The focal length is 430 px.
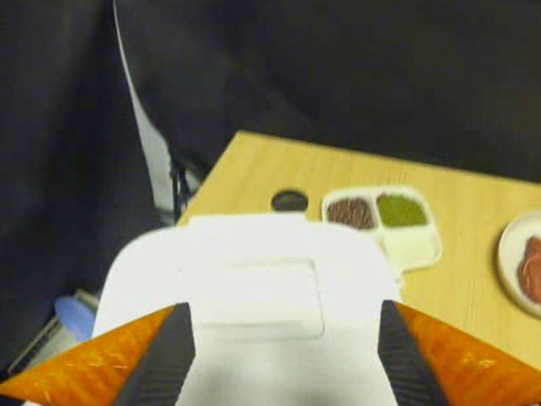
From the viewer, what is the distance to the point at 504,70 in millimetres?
552

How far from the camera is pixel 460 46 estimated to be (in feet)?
1.833

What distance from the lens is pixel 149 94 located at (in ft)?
3.293

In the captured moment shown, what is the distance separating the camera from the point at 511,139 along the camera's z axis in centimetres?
64.0

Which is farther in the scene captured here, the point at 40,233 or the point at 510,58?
the point at 40,233

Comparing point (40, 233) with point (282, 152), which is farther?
point (40, 233)

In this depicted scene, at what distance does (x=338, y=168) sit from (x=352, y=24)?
0.888 ft

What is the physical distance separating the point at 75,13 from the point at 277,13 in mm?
423

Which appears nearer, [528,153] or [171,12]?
[528,153]

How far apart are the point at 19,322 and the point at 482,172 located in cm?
104.8

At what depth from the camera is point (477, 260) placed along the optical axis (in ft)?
1.691

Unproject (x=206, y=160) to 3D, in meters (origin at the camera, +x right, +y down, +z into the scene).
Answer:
(-0.183, -0.134, 1.168)

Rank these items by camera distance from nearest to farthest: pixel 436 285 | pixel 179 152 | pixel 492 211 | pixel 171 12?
pixel 436 285, pixel 492 211, pixel 171 12, pixel 179 152

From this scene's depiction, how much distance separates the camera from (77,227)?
0.957 metres

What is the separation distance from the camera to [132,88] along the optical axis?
1027 millimetres

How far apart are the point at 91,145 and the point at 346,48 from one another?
2.087 feet

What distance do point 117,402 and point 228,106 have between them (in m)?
0.888

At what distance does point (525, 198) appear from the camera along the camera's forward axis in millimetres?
594

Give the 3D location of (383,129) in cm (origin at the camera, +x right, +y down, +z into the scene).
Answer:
(21.3, -15.2, 75.4)

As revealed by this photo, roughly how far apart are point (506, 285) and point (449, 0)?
46.1 cm

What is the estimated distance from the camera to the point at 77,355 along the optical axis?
0.373 feet

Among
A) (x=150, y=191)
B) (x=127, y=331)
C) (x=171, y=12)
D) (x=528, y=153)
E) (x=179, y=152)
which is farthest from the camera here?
(x=150, y=191)

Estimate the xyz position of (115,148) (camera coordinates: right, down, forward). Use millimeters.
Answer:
(-406, -152, 1032)
